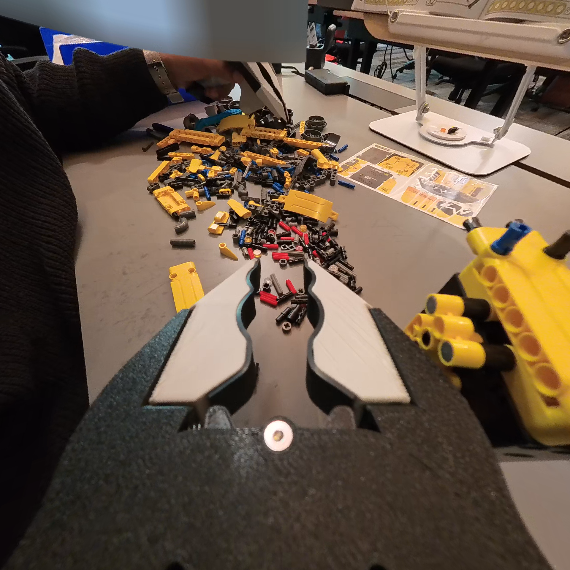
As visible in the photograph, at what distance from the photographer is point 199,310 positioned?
94 millimetres

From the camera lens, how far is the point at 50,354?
0.554 ft

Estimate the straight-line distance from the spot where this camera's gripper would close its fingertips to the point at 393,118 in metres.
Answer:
0.487

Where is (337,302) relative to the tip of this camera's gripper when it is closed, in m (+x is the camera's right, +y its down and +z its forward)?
(0.022, 0.022, -0.053)

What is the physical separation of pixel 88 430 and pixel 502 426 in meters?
0.109

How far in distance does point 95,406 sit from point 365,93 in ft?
2.464

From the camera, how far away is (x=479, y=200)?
305 millimetres

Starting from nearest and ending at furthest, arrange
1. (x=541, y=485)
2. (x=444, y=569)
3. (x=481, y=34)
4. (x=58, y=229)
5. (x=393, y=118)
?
(x=444, y=569)
(x=541, y=485)
(x=58, y=229)
(x=481, y=34)
(x=393, y=118)

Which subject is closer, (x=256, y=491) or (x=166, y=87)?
(x=256, y=491)

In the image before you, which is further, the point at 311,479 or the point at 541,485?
the point at 541,485

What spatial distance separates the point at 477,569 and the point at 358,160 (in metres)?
0.416

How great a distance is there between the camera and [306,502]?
1.69 inches

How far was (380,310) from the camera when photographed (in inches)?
3.71

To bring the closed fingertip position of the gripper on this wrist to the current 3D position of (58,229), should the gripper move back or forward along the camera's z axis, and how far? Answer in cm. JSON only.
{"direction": "forward", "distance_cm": 7.1}

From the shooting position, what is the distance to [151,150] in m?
0.379

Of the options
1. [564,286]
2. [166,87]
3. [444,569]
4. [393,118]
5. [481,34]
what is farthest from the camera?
[393,118]

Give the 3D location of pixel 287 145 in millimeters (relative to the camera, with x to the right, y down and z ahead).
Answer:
(4, -214, 369)

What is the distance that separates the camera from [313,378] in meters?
0.074

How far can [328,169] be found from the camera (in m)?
0.339

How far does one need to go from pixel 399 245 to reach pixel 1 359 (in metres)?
0.322

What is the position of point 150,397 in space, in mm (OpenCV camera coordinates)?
(-36, 30, 64)

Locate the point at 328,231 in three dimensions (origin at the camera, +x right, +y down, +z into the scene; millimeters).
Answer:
(46, -57, 254)

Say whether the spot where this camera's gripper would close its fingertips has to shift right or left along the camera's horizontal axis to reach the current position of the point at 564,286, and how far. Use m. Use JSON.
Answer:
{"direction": "right", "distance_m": 0.079}

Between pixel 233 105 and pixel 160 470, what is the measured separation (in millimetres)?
585

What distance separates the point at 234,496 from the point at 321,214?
0.256 metres

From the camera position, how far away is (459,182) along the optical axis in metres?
0.333

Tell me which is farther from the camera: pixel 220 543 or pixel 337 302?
pixel 337 302
